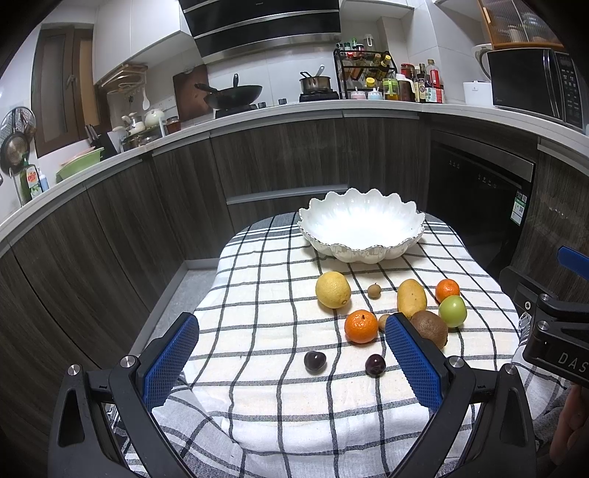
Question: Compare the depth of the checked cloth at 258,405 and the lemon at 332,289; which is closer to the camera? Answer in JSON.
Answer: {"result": "checked cloth"}

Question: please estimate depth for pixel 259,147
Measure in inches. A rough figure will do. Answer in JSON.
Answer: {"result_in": 36}

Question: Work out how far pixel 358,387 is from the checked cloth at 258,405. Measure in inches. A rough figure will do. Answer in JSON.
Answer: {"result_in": 5}

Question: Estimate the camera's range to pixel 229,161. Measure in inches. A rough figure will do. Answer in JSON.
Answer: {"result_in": 38}

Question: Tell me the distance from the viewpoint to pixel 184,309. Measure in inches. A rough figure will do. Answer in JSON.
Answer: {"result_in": 42}

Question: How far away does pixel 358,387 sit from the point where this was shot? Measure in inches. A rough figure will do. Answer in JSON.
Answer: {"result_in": 9}

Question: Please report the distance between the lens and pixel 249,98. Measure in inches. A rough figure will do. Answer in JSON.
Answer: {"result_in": 39}

